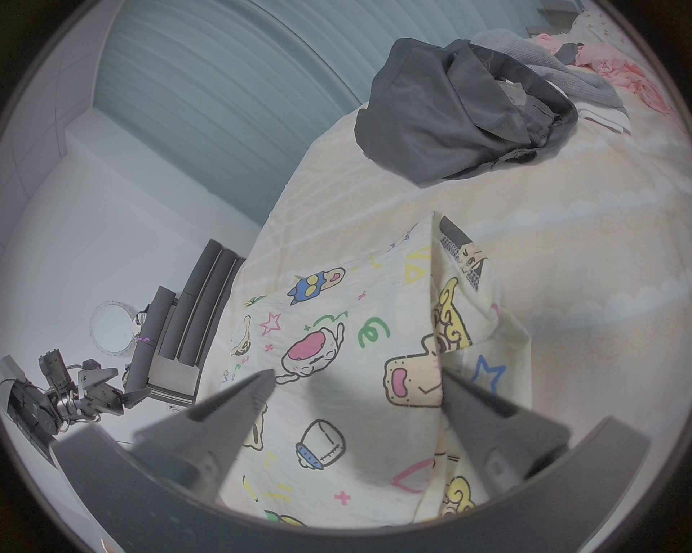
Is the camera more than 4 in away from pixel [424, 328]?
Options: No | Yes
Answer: No
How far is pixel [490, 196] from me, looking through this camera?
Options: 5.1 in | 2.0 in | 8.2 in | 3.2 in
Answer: 5.1 in
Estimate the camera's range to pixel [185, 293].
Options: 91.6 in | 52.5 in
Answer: 52.5 in
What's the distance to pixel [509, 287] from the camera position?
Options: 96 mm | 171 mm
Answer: 96 mm
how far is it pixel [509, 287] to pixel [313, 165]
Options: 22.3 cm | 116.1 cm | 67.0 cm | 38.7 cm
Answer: 67.0 cm
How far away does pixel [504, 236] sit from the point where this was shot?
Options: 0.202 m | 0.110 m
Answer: 0.110 m
